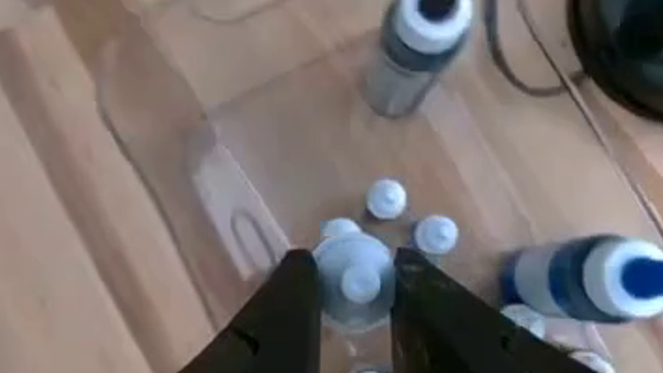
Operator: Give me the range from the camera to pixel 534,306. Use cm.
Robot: 27.6 cm
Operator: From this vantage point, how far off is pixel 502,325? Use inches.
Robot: 3.0 in
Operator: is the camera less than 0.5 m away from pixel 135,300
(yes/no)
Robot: yes
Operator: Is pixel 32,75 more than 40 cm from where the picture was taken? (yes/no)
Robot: no
